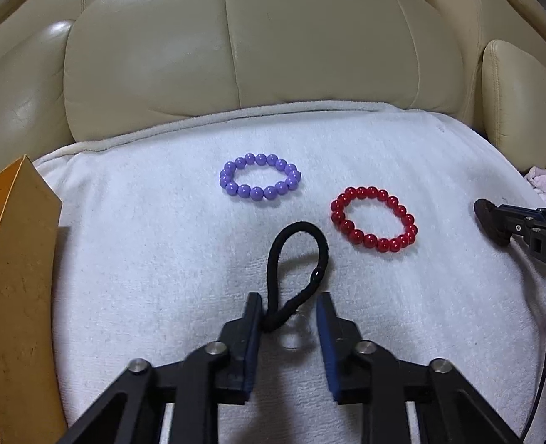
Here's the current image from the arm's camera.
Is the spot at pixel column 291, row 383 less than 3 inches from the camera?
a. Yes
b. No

b.

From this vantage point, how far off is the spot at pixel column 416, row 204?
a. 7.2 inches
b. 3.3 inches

a.

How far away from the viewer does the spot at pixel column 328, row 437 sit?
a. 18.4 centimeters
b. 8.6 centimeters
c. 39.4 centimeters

b.

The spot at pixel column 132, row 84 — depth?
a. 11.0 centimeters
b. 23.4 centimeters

b.

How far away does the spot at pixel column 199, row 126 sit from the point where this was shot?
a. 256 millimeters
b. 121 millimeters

a.

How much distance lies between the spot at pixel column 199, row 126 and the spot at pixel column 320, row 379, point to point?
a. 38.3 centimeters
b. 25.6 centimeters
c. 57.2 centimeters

b.

